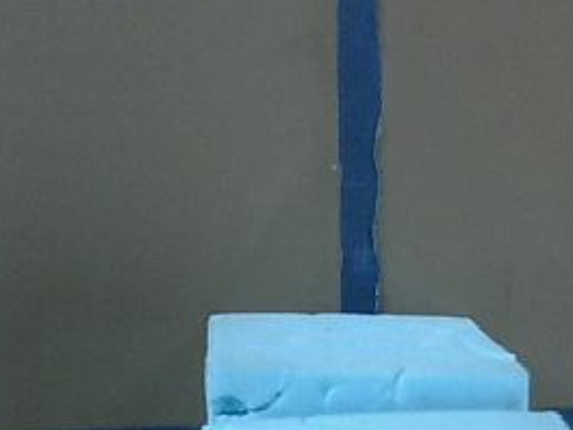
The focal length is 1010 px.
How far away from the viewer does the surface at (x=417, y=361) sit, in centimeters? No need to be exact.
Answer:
Around 19 cm
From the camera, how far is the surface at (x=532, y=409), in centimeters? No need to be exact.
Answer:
Around 24 cm
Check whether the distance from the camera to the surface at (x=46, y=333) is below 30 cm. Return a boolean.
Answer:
True
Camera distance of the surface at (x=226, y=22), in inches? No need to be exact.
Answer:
Around 9 in
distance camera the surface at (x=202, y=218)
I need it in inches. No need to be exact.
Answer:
Around 9 in
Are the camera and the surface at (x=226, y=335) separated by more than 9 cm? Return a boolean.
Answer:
True
